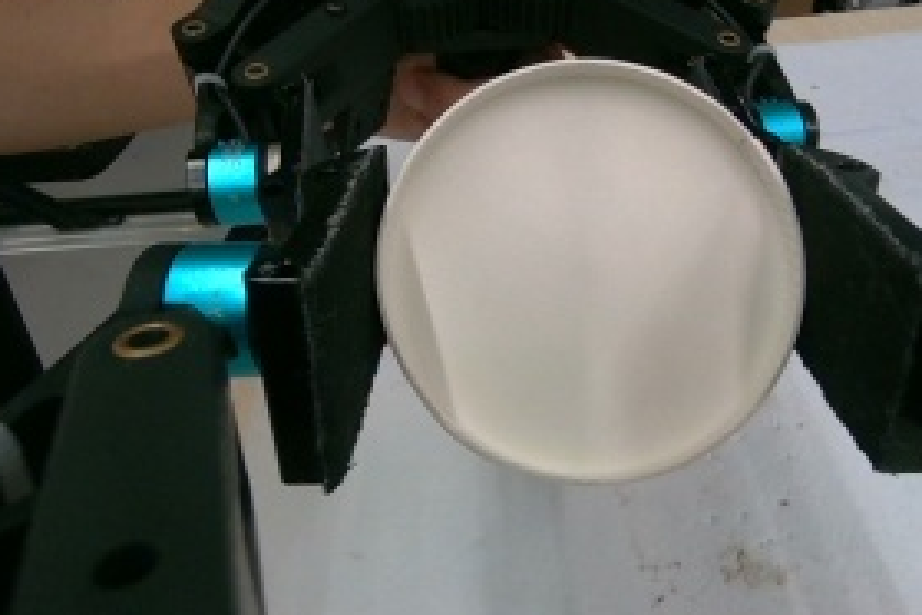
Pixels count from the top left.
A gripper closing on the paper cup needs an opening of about 0.052 m.
